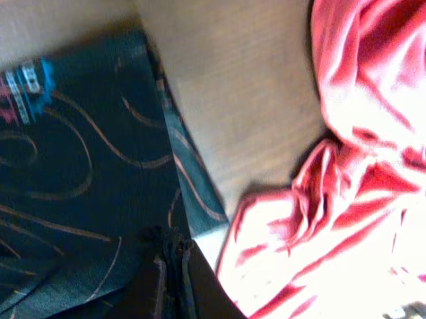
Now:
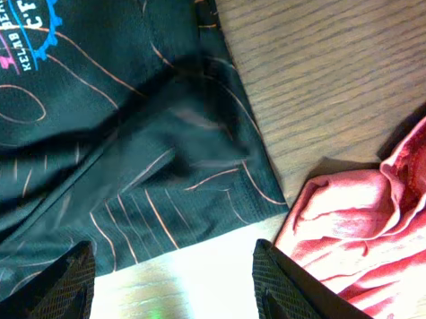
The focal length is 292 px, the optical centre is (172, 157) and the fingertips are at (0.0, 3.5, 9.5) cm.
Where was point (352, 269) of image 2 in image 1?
[283, 269]
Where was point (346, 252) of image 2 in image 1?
[275, 255]
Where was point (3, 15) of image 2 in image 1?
[12, 82]
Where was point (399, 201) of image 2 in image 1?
[306, 211]
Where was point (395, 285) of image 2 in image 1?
[315, 281]
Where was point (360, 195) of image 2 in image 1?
[280, 208]
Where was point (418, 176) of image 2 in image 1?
[316, 192]
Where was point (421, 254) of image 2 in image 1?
[328, 253]
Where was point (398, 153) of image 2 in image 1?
[302, 176]
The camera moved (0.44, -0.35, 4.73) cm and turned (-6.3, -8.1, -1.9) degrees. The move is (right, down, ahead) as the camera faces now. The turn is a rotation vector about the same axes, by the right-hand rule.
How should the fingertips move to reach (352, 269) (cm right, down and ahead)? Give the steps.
In image 1: (283, 269)
Lens distortion: small, but the point shifts too little to triangulate reliably
Estimated depth ≈ 21.2 cm
Right of the camera ≈ 13.3 cm
Down from the camera ≈ 8.3 cm
From the fingertips = (right, down, depth) - fingertips = (13.3, 8.3, 21.2) - (0.0, 3.5, 9.5) = (13.3, 4.8, 11.7) cm
Between the fingers? no
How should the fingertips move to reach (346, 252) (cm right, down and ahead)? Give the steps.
In image 1: (275, 255)
Lens distortion: small
Corrected for the turn = (275, 255) rotated by (6.3, 8.1, 1.9) degrees = (317, 229)
Shift in x = 317 - 346 = -29 px
Pixels from centre = 317 - 172 = 145 px
Depth = (focal length · move right - pixels from centre · move ahead) / shift = (292 · 0.44 - 145 · 4.73) / (-29) = (128.48 - 685.85) / (-29) = -557.37 / (-29) = 19.2 cm
Right of the camera ≈ 11.6 cm
Down from the camera ≈ 6.3 cm
From the fingertips = (right, down, depth) - fingertips = (11.6, 6.3, 19.2) - (0.0, 3.5, 9.5) = (11.6, 2.8, 9.7) cm
Between the fingers? no
